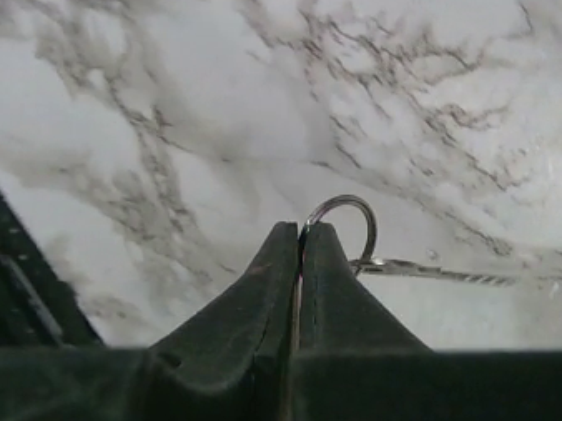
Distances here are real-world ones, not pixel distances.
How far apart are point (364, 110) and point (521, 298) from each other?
0.353 ft

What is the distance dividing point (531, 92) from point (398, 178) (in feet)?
0.224

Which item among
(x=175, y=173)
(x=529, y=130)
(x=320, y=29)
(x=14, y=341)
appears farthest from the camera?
(x=14, y=341)

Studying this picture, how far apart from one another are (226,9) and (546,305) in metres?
0.215

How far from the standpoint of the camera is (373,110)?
11.71 inches

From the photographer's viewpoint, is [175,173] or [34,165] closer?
[175,173]

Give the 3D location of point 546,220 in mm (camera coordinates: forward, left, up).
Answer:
(258, -108, -4)

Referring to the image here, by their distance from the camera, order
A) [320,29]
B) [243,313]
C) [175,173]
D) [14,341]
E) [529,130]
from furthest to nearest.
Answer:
[14,341], [175,173], [320,29], [529,130], [243,313]

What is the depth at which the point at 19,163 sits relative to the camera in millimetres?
391

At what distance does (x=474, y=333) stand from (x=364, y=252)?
0.057 meters

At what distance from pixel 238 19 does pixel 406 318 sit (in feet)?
0.570

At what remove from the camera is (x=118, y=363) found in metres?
0.036

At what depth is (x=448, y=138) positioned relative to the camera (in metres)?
0.280

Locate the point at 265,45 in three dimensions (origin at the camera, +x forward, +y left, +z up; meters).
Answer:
(0.328, 0.008, 0.084)

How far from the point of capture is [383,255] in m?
0.287

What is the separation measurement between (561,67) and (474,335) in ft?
0.385

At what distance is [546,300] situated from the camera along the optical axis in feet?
0.838

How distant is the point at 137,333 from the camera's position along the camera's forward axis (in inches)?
13.34

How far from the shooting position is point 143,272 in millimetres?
342

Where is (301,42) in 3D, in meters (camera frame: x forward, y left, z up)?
(0.318, -0.010, 0.083)

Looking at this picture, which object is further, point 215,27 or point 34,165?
point 34,165

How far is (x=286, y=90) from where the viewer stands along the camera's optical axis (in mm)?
319

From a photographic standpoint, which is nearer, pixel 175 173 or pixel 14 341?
pixel 175 173
